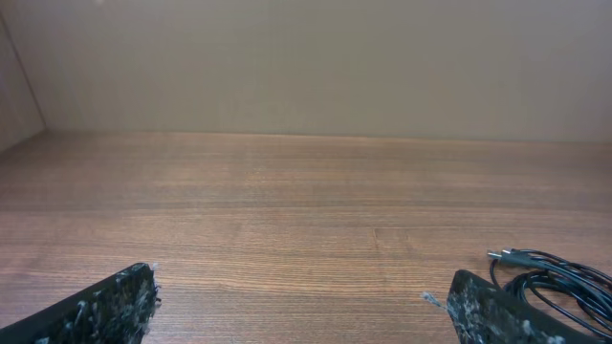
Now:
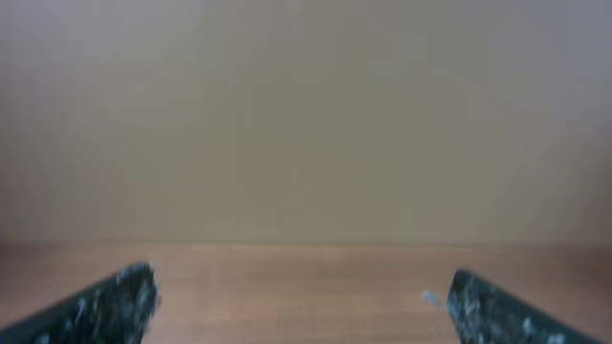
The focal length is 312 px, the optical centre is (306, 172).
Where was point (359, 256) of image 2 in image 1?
[397, 140]
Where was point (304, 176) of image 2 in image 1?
[342, 48]
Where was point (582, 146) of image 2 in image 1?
out of view
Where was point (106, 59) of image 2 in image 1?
out of view
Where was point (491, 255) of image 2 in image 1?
[542, 144]
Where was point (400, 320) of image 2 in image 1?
[440, 187]
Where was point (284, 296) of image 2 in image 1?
[320, 166]
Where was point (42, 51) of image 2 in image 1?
out of view
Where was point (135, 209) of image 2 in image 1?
[170, 88]
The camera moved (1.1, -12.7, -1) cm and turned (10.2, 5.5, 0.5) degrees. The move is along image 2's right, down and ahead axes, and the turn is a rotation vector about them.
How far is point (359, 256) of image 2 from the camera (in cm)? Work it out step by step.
Match in image 1: (397, 140)
Lens distortion: small
Corrected for the turn = (397, 140) rotated by (-10.2, -5.5, -0.5) degrees = (365, 195)
Parallax in y = 195 - 256 = -61 px
Pixels from centre = 195 - 172 = 23 px
Depth = (focal length * move down - pixels from centre * move ahead) / parallax = (312 * (-12.7) - 23 * (-1)) / (-61) = (-3962.4 - (-23)) / (-61) = -3939.4 / (-61) = 64.6 cm
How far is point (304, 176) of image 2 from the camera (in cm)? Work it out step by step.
Match in image 1: (342, 48)
Lens distortion: small
Corrected for the turn = (342, 48) rotated by (-10.2, -5.5, -0.5) degrees = (310, 109)
Parallax in y = 109 - 176 = -67 px
Pixels from centre = 109 - 172 = -63 px
Depth = (focal length * move down - pixels from centre * move ahead) / parallax = (312 * (-12.7) - (-63) * (-1)) / (-67) = (-3962.4 - 63) / (-67) = -4025.4 / (-67) = 60.1 cm
